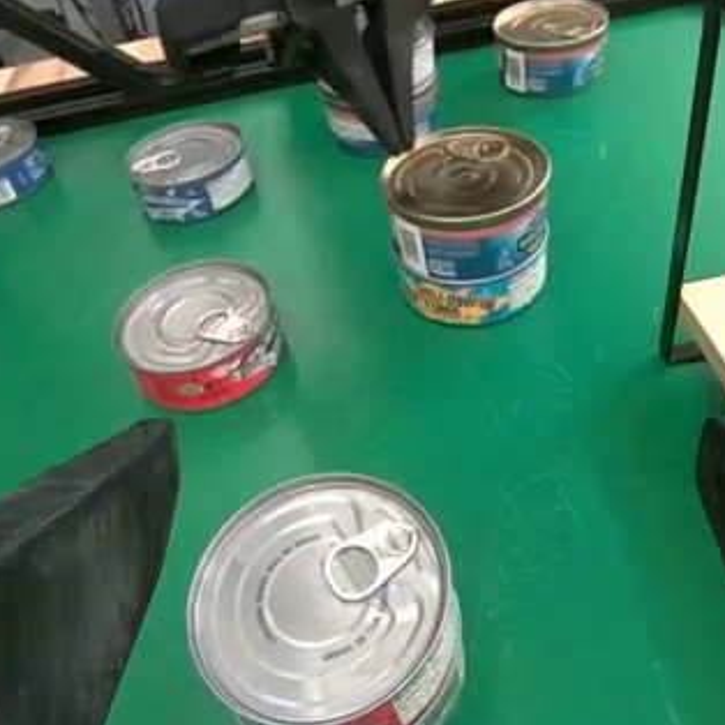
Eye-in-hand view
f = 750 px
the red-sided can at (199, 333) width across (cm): 7.9
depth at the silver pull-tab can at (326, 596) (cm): 23.9
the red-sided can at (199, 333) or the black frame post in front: black frame post
